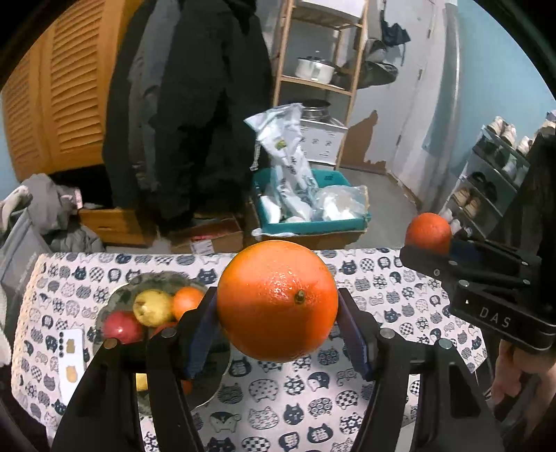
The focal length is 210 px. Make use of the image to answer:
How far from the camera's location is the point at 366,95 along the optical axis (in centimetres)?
128.4

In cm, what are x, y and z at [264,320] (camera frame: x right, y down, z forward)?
(-0.5, 3.6, 8.4)

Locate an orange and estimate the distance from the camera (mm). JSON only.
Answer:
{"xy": [187, 300], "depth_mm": 279}

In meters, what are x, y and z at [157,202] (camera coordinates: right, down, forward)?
(-0.336, -0.091, 0.532)

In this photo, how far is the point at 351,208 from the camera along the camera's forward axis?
2.106 feet

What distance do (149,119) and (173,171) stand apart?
155 mm

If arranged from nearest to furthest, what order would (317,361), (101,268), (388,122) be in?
(317,361)
(101,268)
(388,122)

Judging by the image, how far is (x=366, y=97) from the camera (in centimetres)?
129.0

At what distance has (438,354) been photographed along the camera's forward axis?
0.178ft

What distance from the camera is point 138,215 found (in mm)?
699

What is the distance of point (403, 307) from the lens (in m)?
0.406

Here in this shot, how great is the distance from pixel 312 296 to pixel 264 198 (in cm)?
59.0

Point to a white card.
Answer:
(71, 358)

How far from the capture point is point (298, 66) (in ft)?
2.050

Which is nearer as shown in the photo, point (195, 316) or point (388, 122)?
point (195, 316)

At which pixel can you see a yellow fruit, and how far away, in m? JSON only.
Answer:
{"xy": [152, 307], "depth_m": 0.262}

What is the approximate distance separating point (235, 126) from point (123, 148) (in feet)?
1.053

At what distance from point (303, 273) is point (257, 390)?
25.6 centimetres

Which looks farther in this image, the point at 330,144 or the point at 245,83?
the point at 330,144

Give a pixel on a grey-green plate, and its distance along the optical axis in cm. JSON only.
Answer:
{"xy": [120, 300], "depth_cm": 30.9}

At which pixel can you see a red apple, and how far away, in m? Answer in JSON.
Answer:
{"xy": [121, 327], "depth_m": 0.236}

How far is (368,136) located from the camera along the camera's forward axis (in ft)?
5.080
